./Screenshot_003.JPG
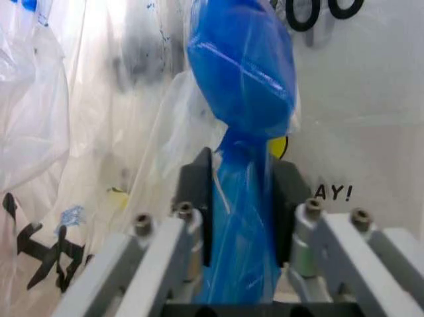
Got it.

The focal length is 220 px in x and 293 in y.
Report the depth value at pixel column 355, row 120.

around 18.6 centimetres

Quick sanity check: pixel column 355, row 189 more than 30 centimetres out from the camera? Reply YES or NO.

NO

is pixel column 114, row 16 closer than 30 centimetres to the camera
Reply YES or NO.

YES

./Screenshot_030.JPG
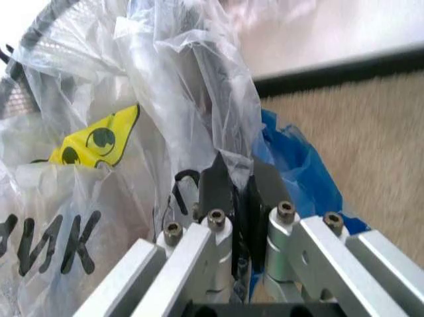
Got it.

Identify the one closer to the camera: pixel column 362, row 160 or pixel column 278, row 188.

pixel column 278, row 188

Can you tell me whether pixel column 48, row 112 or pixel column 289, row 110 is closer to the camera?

pixel column 48, row 112

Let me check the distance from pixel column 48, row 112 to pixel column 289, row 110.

around 45.3 centimetres

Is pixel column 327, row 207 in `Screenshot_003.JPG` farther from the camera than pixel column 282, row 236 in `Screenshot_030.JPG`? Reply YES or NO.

YES

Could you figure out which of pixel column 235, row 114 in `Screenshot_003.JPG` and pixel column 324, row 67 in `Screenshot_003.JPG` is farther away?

pixel column 324, row 67 in `Screenshot_003.JPG`

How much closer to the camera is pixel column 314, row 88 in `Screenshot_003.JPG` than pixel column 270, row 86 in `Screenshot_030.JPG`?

30.9 centimetres

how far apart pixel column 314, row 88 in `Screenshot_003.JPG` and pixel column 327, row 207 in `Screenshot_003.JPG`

around 10.0 centimetres

